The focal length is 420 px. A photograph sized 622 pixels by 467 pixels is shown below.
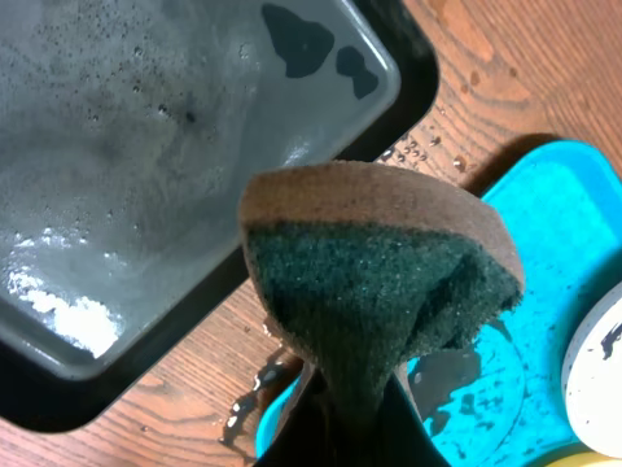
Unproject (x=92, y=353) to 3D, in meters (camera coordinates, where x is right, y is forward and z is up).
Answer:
(-0.122, 0.248, -0.068)

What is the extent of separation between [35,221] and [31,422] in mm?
99

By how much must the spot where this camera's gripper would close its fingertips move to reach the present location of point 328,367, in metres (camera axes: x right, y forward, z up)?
(-0.005, -0.024, 0.011)

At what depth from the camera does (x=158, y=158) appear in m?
0.225

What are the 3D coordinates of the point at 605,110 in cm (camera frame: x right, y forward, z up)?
(19.7, 26.2, 8.2)

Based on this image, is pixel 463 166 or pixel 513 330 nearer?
pixel 463 166

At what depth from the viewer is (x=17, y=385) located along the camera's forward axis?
0.748 feet

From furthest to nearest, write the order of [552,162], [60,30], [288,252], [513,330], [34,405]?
[513,330] → [552,162] → [34,405] → [60,30] → [288,252]

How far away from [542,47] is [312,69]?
14.4cm

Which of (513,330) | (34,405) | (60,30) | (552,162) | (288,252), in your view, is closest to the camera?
(288,252)

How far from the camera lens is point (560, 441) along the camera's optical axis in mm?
334

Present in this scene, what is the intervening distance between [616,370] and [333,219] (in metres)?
0.358

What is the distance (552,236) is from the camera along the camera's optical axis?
0.912 feet

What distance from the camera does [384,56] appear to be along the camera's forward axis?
0.738 ft

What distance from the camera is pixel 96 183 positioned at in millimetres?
224

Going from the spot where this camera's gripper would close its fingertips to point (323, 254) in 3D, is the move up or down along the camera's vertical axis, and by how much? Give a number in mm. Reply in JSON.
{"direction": "up", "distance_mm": 31}

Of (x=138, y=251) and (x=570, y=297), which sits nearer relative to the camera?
(x=138, y=251)

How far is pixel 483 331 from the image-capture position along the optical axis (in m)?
0.290

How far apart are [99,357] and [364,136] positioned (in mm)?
195

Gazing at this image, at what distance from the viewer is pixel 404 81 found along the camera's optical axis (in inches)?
8.88

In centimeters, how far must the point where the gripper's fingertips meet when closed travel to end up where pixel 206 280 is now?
16.3

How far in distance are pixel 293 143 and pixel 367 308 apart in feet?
0.576

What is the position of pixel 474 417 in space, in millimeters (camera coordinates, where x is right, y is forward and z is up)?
(126, 311, -141)

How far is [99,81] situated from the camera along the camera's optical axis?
211 millimetres

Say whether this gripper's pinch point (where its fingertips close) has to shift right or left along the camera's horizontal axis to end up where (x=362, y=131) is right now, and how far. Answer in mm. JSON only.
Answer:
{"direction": "right", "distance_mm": 21}

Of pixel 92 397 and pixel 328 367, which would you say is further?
pixel 92 397

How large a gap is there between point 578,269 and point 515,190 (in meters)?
0.086
